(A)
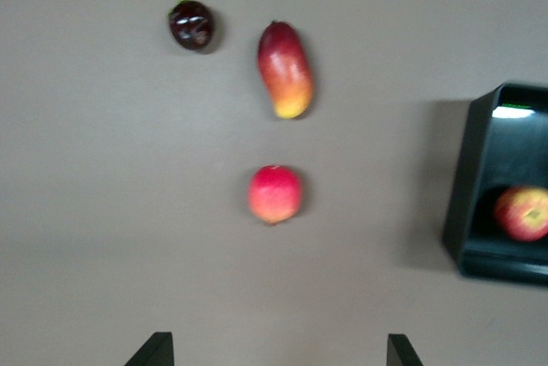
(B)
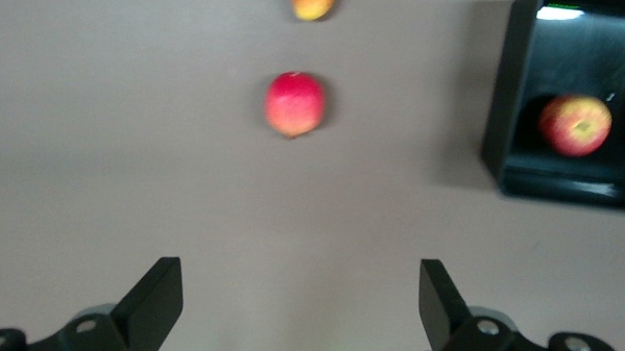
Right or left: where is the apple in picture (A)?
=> right
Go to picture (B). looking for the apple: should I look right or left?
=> right
